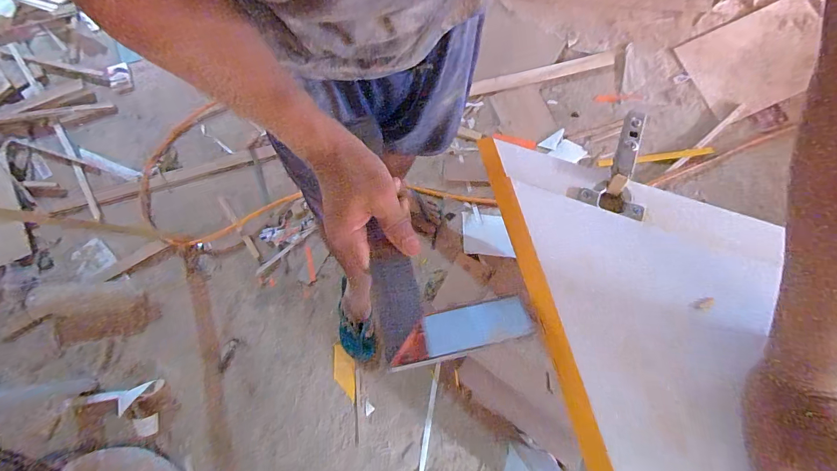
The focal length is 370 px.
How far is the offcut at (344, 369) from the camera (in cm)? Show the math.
Endpoints: (338, 343), (354, 402)
Real size: about 18.0 cm
Size in the image = sqrt((354 - 338)^2 + (402 - 343)^2) = 61 px
Depth = focal length * real size / size in the image = 370 * 18.0 / 61 = 109.2 cm
